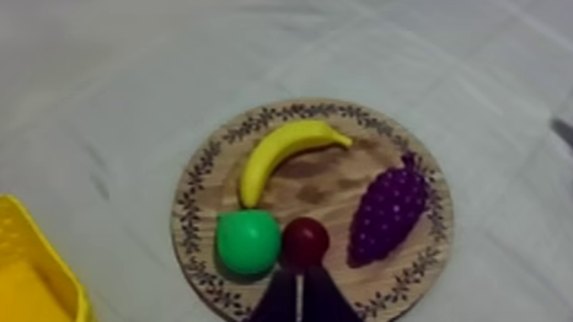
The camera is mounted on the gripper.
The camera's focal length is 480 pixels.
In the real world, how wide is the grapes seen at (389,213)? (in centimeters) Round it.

~6 centimeters

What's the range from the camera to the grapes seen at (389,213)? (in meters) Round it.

~0.49 meters

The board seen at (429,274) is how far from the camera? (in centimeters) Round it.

~49 centimeters

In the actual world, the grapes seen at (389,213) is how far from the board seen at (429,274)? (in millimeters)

~81 millimeters

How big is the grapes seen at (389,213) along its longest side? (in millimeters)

~127 millimeters

